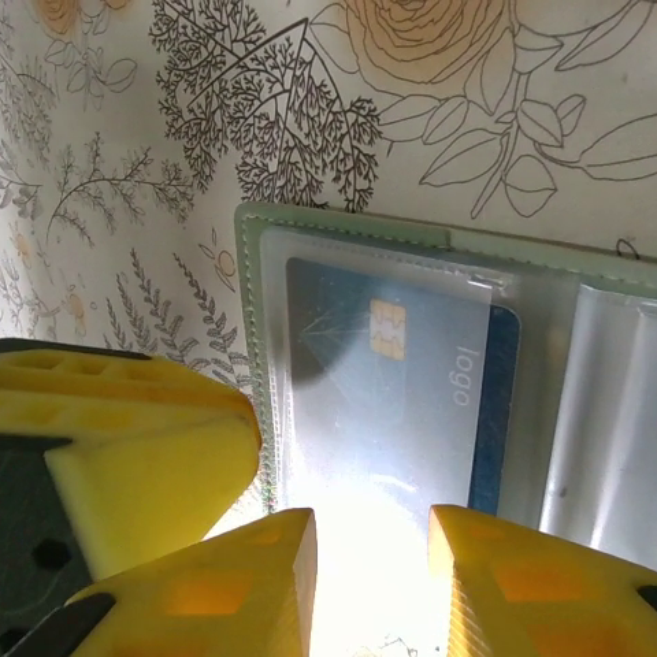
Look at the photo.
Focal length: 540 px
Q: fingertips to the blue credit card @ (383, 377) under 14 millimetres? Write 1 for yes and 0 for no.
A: 0
